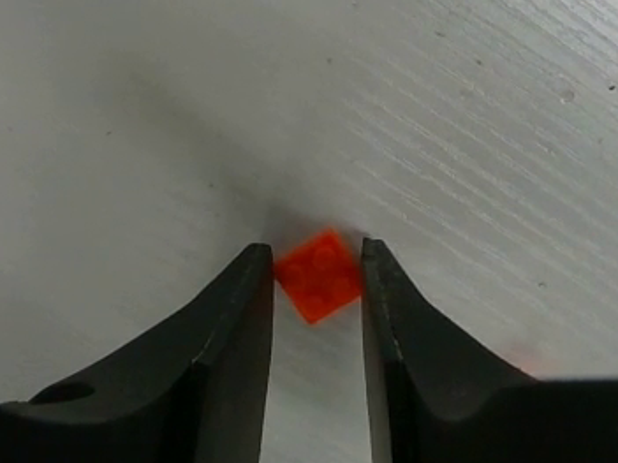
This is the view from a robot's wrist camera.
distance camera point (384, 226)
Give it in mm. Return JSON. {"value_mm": 151}
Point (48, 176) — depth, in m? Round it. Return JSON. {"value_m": 0.15}
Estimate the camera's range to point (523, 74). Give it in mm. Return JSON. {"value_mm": 139}
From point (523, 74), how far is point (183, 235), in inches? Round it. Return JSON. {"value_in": 3}
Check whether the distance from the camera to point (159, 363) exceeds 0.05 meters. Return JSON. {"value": true}
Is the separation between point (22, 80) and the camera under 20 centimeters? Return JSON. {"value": true}
